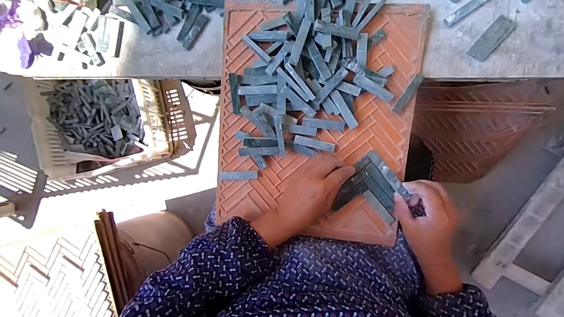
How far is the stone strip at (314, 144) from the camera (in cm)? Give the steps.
Opposite edges: (294, 138), (334, 149)
True span ≈ 6.5 cm
Span in the image = √((334 - 294)² + (149 - 138)²) = 41 px
Focal length ≈ 250 px
Distance = focal length · true span / span in the image = 250 · 6.5 / 41 = 39.6 cm
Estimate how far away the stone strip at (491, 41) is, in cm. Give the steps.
Opposite edges: (510, 19), (473, 58)
True span ≈ 7.3 cm
Span in the image = √((510 - 473)² + (58 - 19)²) = 54 px
Distance = focal length · true span / span in the image = 250 · 7.3 / 54 = 33.8 cm
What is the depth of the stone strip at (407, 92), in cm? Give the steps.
Opposite edges: (421, 75), (395, 112)
True span ≈ 6.6 cm
Span in the image = √((421 - 395)² + (112 - 75)²) = 45 px
Distance = focal length · true span / span in the image = 250 · 6.6 / 45 = 36.7 cm
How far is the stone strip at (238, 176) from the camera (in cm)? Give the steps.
Opposite edges: (218, 176), (258, 174)
True span ≈ 6.7 cm
Span in the image = √((258 - 218)² + (176 - 174)²) = 40 px
Distance = focal length · true span / span in the image = 250 · 6.7 / 40 = 41.9 cm
